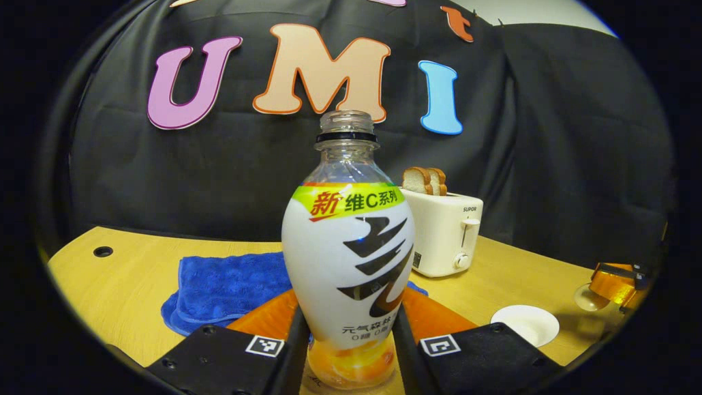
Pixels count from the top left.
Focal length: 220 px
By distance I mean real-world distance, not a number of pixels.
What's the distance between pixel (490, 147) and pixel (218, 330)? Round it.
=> about 1.00 metres
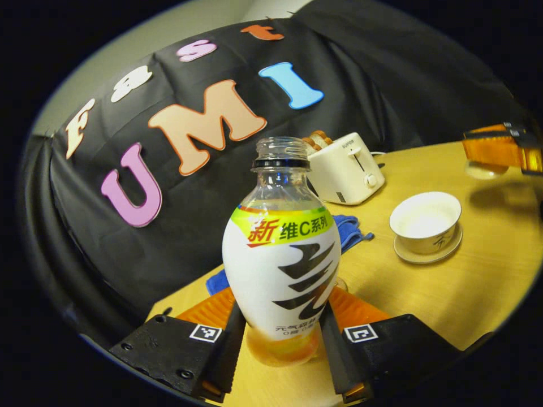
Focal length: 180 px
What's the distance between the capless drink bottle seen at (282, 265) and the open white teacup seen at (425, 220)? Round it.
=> about 0.22 metres
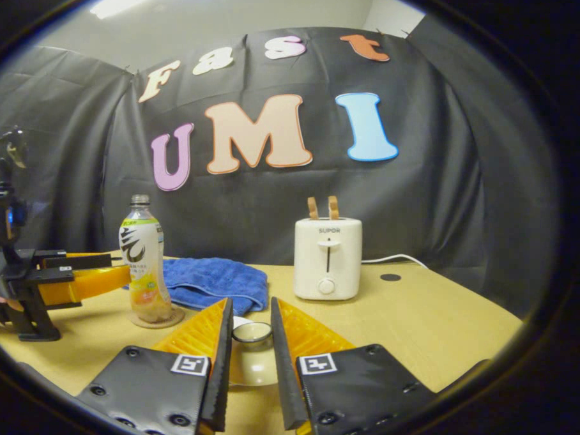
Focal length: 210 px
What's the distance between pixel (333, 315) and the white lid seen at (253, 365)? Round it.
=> about 0.25 metres
